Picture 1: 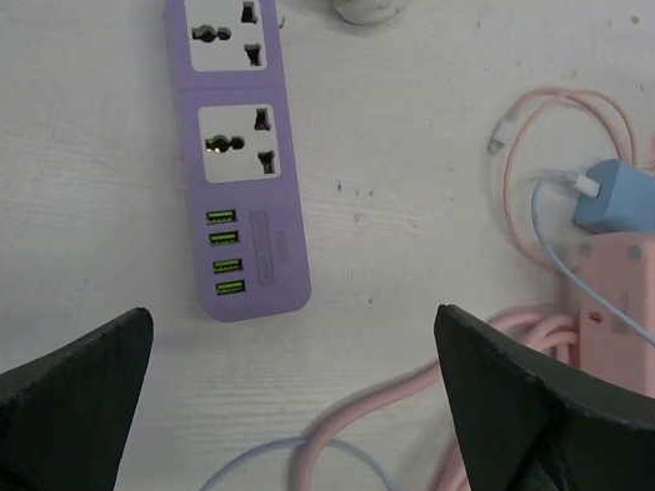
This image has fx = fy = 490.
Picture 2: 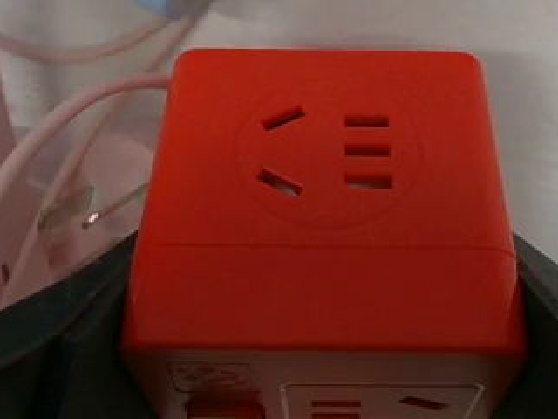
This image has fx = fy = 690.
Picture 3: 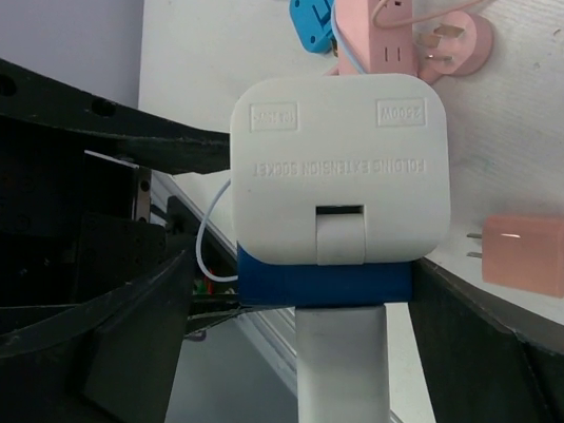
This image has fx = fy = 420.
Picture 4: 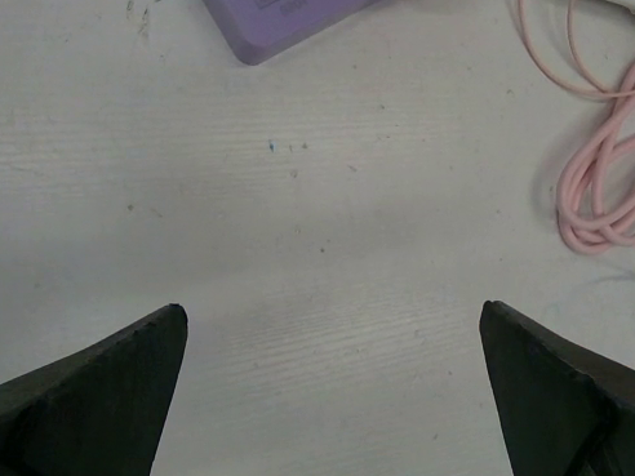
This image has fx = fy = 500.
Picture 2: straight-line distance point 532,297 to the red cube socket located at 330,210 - 3.3 cm
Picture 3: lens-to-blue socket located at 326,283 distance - 13.6 cm
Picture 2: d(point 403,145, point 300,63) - 2.6 cm
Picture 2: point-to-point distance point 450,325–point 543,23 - 8.2 cm
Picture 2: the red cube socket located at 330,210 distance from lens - 10.8 cm
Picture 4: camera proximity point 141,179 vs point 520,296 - point 141,179
